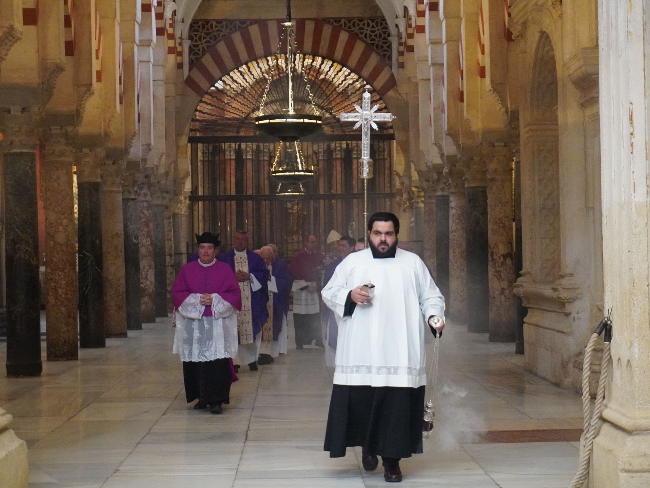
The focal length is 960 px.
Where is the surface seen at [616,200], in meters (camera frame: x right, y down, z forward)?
(1.34, -0.20, 4.41)

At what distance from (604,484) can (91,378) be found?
6000mm

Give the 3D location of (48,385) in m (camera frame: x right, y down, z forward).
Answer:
(-2.51, 1.29, 8.69)

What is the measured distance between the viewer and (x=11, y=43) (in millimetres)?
8016

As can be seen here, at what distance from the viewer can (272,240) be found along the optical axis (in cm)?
2196

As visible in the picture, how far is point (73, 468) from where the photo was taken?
5.19 metres

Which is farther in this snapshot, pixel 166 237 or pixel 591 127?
pixel 166 237

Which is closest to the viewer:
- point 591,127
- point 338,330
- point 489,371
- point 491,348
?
point 338,330

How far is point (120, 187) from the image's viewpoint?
13.7 metres

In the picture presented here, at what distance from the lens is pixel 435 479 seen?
16.1 ft

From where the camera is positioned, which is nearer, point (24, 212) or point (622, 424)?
point (622, 424)

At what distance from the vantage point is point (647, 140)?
429 cm

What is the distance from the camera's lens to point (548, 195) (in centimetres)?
900

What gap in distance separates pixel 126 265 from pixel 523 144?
24.8ft

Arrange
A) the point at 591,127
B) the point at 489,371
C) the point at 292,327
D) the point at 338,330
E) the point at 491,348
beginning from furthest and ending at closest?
1. the point at 292,327
2. the point at 491,348
3. the point at 489,371
4. the point at 591,127
5. the point at 338,330

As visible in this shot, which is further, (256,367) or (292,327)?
(292,327)

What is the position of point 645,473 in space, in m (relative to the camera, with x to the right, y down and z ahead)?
(1.39, 1.00, 4.16)

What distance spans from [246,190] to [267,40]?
3.56 meters

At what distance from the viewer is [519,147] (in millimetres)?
10504

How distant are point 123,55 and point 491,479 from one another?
10.4m

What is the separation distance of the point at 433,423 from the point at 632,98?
95.3 inches

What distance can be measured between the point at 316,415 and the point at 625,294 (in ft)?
10.0

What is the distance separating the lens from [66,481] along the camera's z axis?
4.88m
